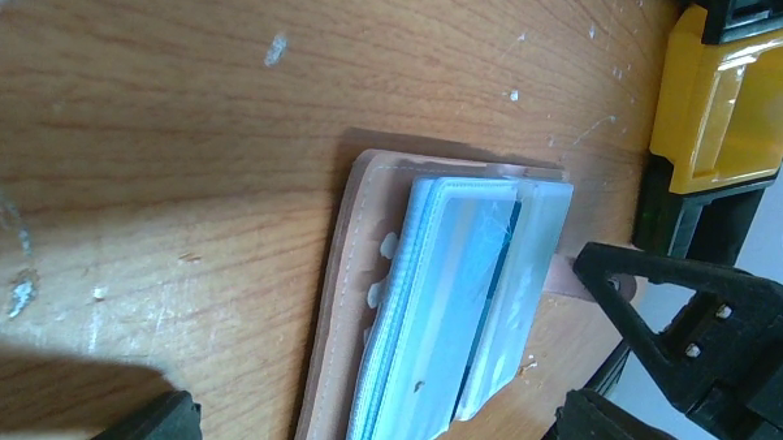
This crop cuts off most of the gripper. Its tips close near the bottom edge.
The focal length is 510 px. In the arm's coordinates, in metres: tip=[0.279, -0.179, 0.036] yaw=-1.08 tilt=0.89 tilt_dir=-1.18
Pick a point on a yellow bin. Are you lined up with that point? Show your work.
Yellow bin: pixel (719, 130)
Spot straight below the gripper: (269, 353)
Error right in the image ~ 0.334 m
Error up in the image ~ -0.025 m (as if seen from straight overhead; perspective puts the point's pixel above the landing spot)
Image right, in the arm's axes = (cos(yaw), sin(yaw)) = (cos(-1.08), sin(-1.08)) = (0.471, -0.882)
Image up, in the arm's axes = (-sin(yaw), cos(yaw)) = (0.882, 0.471)
Move = error right * image right + error up * image up = 0.334 * (0.471, -0.882) + (-0.025) * (0.882, 0.471) = (0.135, -0.306) m
New position = tip + move = (0.279, -0.179) + (0.135, -0.306) = (0.414, -0.485) m
Length of the move = sqrt(0.135**2 + (-0.306)**2) = 0.334 m
Lined up (within 0.02 m)? 0.334 >= 0.02, so no
